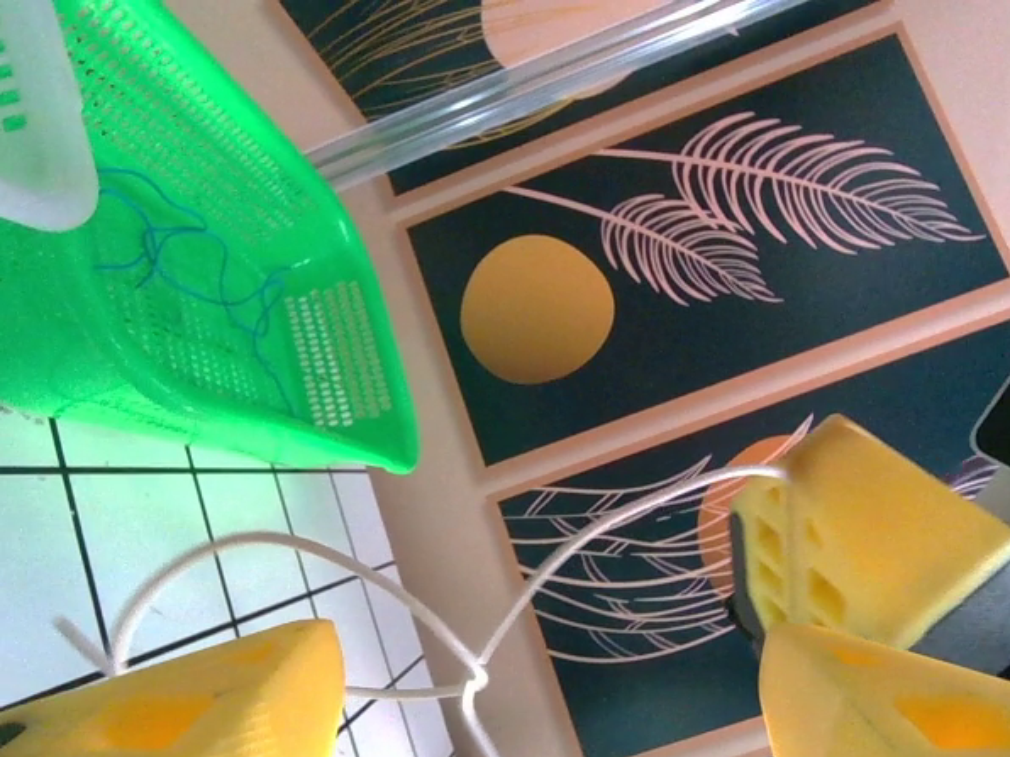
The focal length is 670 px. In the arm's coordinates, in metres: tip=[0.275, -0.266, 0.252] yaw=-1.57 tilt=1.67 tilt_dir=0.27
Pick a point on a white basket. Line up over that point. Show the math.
White basket: at (46, 161)
Where the gripper would land: left of the picture
Offset right in the picture ≈ -0.160 m, ignoring height (the point only appears right of the landing spot because of the viewpoint)
Offset up in the picture ≈ 0.173 m
Picture right, in the arm's axes = (cos(yaw), sin(yaw)) = (cos(-1.57), sin(-1.57)) = (0.001, -1.000)
Picture up, in the arm's axes = (-sin(yaw), cos(yaw)) = (1.000, 0.001)
Move = offset right * picture right + offset up * picture up = -0.160 * (0.001, -1.000) + 0.173 * (1.000, 0.001) = (0.173, 0.160) m
Target = tip + move = (0.275, -0.266) + (0.173, 0.160) = (0.448, -0.106) m
Length of the move = sqrt(0.173^2 + 0.160^2) = 0.236 m
Already lined up (within 0.02 m)? 0.236 >= 0.02, so no
